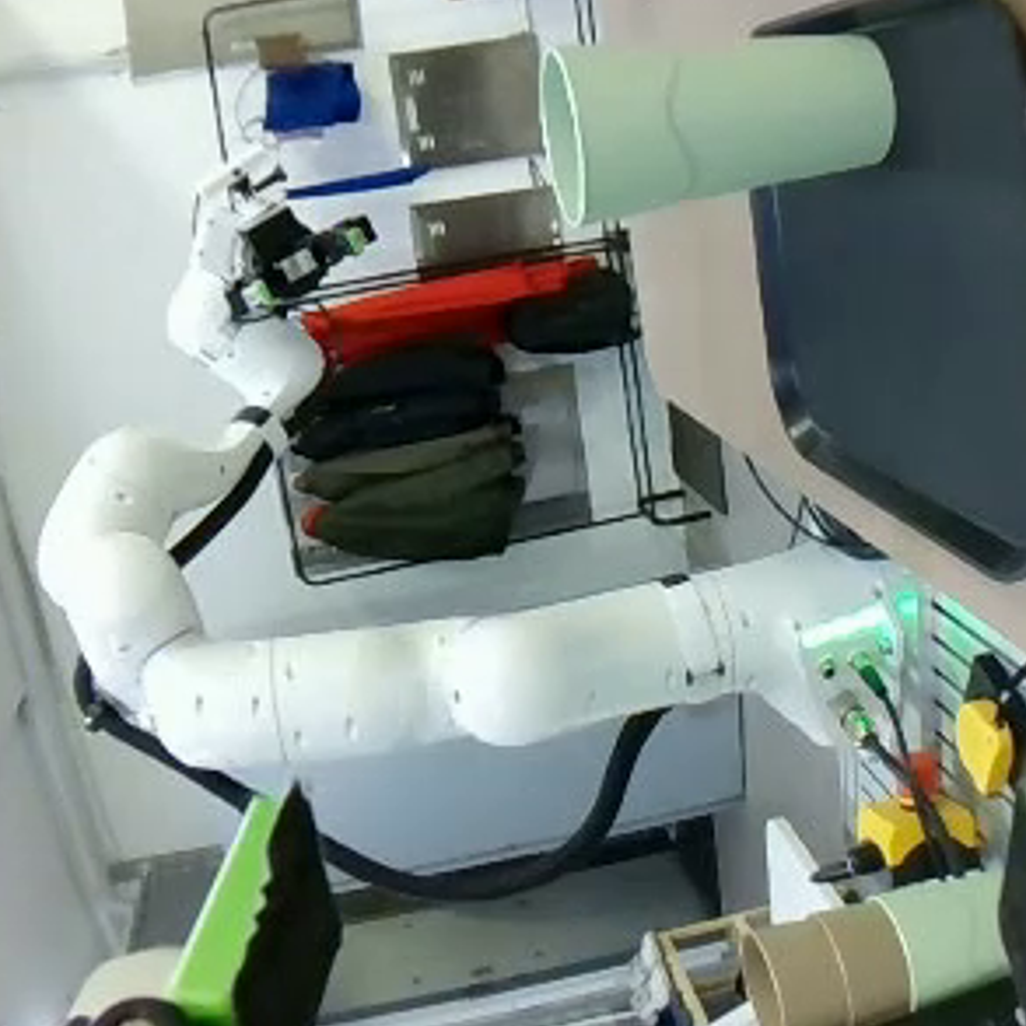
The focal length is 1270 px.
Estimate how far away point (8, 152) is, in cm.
384.0
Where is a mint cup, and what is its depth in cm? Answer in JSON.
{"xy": [649, 127], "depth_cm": 54.3}
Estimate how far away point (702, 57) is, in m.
0.56
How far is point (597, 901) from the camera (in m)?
5.18
